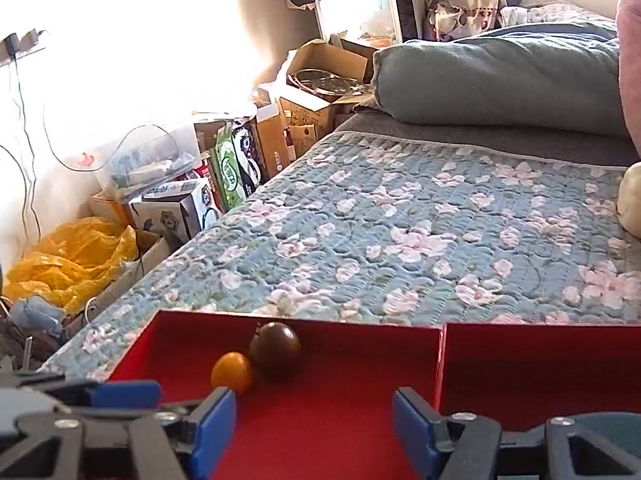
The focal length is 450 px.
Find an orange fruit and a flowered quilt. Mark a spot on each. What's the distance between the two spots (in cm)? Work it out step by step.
Orange fruit: pixel (234, 370), depth ~ 31.3 cm
Flowered quilt: pixel (375, 227), depth ~ 48.2 cm
Offset across the image ~ 17.4 cm
Depth offset = 48.2 - 31.3 = 16.9 cm
Distance = sqrt(offset across the image**2 + depth offset**2) = sqrt(17.4**2 + 16.9**2) = 24.3 cm
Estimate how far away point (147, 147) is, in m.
1.156
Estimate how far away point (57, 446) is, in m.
0.075
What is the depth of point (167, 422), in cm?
9.2
